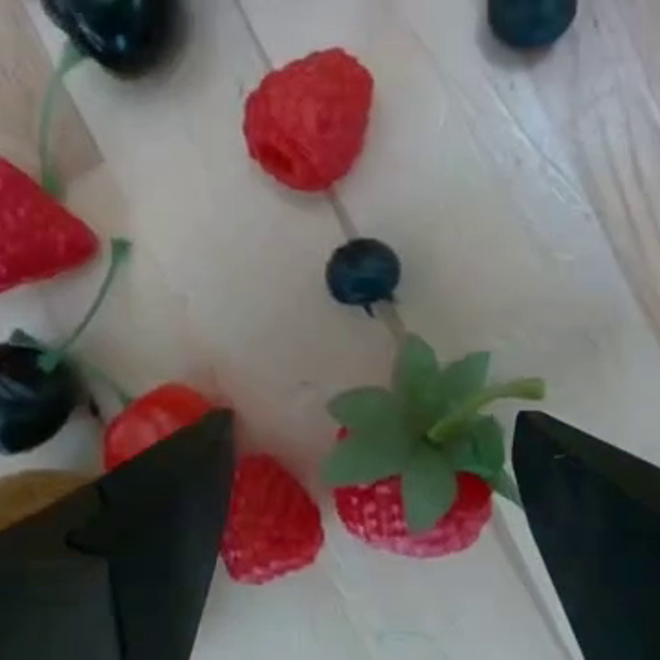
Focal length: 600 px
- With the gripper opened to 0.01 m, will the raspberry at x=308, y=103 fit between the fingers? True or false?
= false
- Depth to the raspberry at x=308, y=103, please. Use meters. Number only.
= 0.11
